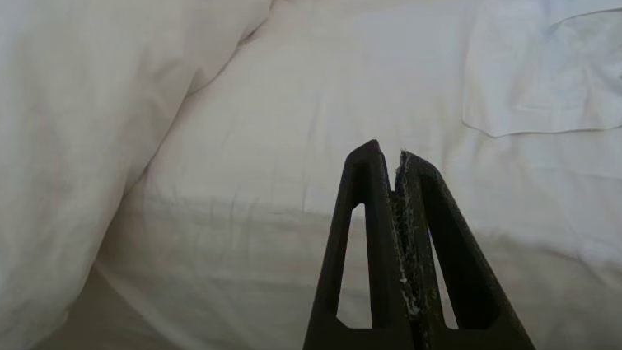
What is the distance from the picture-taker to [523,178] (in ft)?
1.133

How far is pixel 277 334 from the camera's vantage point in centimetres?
40.6

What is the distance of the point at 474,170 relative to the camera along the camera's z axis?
351 mm

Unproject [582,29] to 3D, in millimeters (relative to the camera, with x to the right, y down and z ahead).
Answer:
(202, -108, 378)

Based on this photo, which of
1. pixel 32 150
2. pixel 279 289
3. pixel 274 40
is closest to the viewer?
pixel 32 150

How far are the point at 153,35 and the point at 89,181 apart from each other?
112 millimetres

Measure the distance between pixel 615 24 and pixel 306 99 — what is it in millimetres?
231

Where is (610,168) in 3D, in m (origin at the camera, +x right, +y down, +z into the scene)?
(0.204, -0.004, 0.341)

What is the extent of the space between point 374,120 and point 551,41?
0.155 m

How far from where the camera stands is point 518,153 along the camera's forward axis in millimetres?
354

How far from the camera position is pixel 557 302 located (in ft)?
1.119

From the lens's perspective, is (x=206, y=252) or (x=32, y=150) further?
(x=206, y=252)

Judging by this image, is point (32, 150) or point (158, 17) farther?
point (158, 17)

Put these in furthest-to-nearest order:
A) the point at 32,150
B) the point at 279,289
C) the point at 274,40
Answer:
the point at 274,40 → the point at 279,289 → the point at 32,150

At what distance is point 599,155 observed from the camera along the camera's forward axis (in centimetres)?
34.6

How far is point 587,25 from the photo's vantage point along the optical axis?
0.376 metres

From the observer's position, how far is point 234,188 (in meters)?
0.368

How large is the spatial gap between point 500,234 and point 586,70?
143 millimetres

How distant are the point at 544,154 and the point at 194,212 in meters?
0.244

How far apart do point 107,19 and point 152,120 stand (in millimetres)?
73

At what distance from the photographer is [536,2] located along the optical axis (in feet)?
1.487

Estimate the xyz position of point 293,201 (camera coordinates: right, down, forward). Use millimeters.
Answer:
(-10, 18, 359)

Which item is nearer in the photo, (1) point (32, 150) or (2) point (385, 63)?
(1) point (32, 150)
